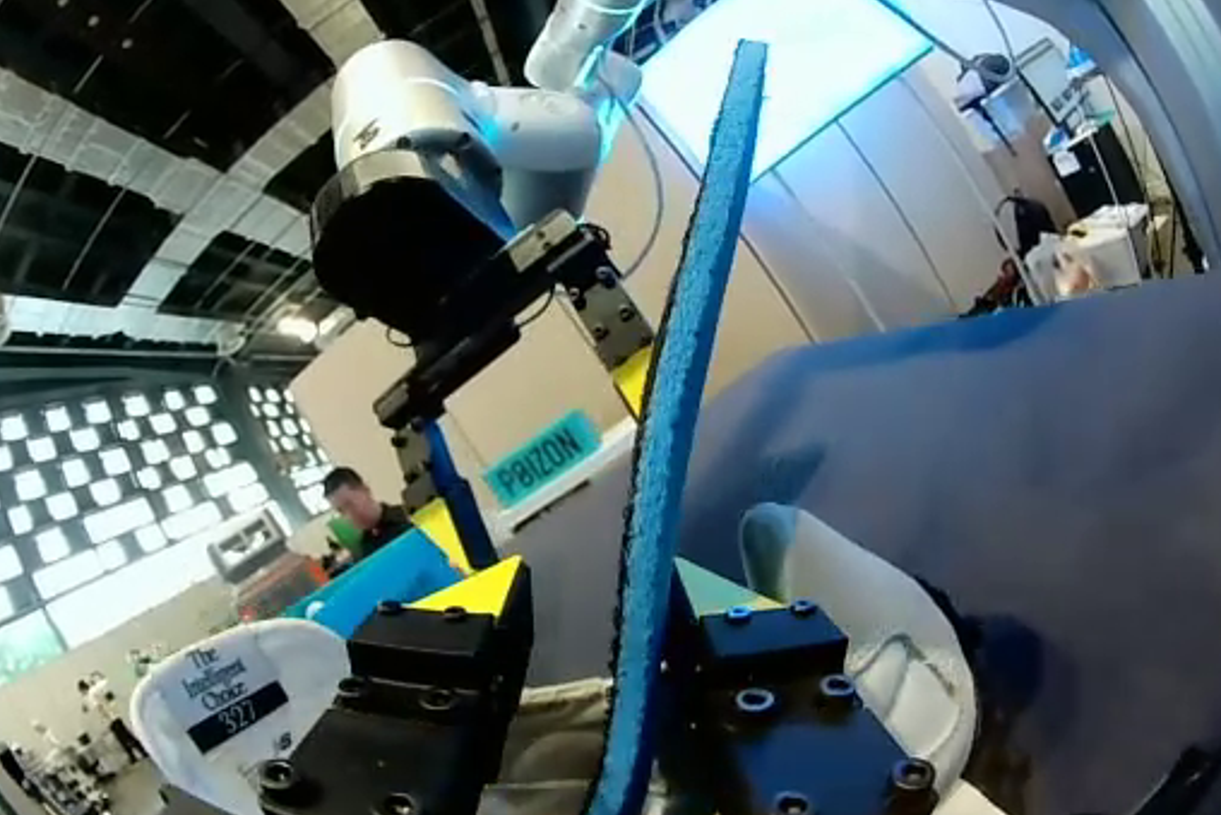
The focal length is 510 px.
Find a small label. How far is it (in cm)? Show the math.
Position in the image: (568, 441)
Opposite edges: (494, 490), (595, 425)
Size in pixels = √((595 − 494)² + (490 − 425)²) = 120 px
Physical size ≈ 43.1 cm
Distance = focal length × physical size ÷ size in pixels = 510 × 43.1 ÷ 120 = 183.2 cm
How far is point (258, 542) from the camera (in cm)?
282.6
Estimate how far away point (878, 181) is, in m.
2.10
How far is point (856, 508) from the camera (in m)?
0.29
